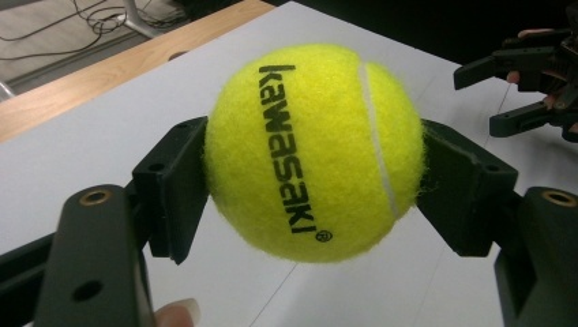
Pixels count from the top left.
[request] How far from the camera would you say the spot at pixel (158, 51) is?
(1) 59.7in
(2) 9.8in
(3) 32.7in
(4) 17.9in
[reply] (4) 17.9in
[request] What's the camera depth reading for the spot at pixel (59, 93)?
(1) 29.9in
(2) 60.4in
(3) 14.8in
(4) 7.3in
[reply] (3) 14.8in
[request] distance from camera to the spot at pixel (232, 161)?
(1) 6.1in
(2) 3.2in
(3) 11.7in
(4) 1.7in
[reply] (2) 3.2in
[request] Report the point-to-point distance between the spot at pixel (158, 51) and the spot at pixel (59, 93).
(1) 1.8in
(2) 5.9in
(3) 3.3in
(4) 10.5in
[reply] (2) 5.9in
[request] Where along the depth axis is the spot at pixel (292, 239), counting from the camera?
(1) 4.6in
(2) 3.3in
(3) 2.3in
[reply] (2) 3.3in
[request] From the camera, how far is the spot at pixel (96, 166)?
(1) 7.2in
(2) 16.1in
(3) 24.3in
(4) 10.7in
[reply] (4) 10.7in
